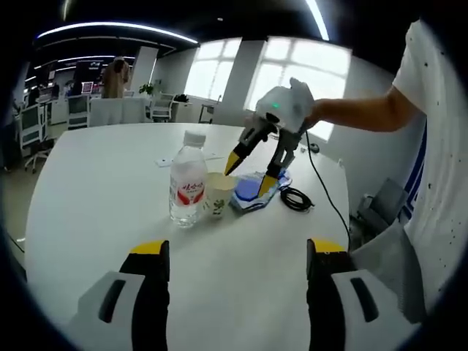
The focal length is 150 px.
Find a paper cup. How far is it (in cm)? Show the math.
Position in the image: (220, 184)
Opposite edges: (210, 216), (223, 174)
Size in pixels = √((223 - 210)² + (216 - 174)²) = 44 px
Actual size ≈ 9.0 cm
Depth = focal length × actual size / size in pixels = 150 × 9.0 / 44 = 30.7 cm
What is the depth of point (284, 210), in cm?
42.0
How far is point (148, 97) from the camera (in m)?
2.534
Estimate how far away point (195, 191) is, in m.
0.234
